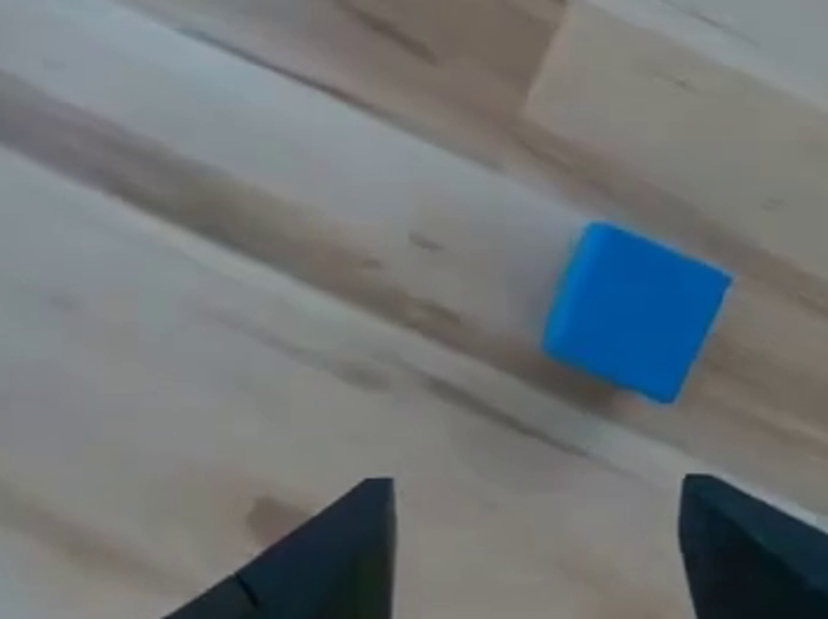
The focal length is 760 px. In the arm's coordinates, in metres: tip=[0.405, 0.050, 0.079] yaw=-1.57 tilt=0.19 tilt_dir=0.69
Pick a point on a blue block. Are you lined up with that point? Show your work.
Blue block: at (639, 296)
Going straight down, the gripper lands at: (558, 376)
Gap right in the picture: about 0.017 m
Gap up in the picture: about 0.024 m
Picture right, in the arm's axes = (cos(yaw), sin(yaw)) = (cos(-1.57), sin(-1.57)) = (0.001, -1.000)
Picture up, in the arm's axes = (-sin(yaw), cos(yaw)) = (1.000, 0.001)
Move = gap right * picture right + gap up * picture up = 0.017 * (0.001, -1.000) + 0.024 * (1.000, 0.001) = (0.024, -0.017) m
New position = tip + move = (0.405, 0.050) + (0.024, -0.017) = (0.429, 0.033) m
Distance to move = sqrt(0.024^2 + (-0.017)^2) = 0.029 m
Lined up (within 0.02 m)? 0.029 >= 0.02, so no
